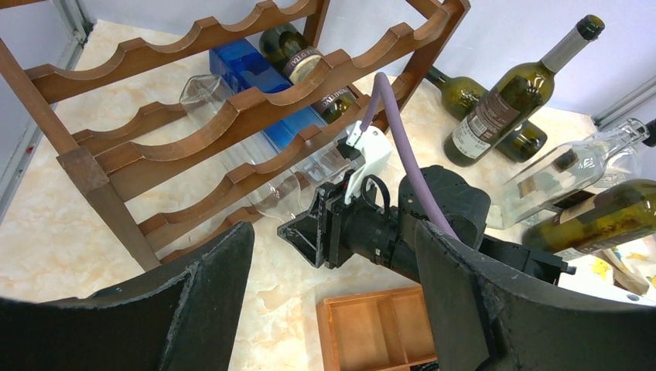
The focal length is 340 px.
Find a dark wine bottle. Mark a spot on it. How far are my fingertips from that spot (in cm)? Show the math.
Where the fingertips would meet: at (333, 229), depth ≈ 14.9 cm
Dark wine bottle: at (522, 90), depth ≈ 48.4 cm
Forward = object depth - fingertip depth = 48.4 - 14.9 = 33.5 cm
Right of the fingertips ≈ 27.6 cm
Down from the fingertips ≈ -15.8 cm
Straight-line distance = √(forward² + right² + down²) = √(33.5² + 27.6² + (-15.8)²) = 46.2 cm
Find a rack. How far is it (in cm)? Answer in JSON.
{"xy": [114, 168], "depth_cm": 19.4}
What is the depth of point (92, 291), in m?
0.385
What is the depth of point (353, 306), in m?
0.455
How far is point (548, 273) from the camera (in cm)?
27.1
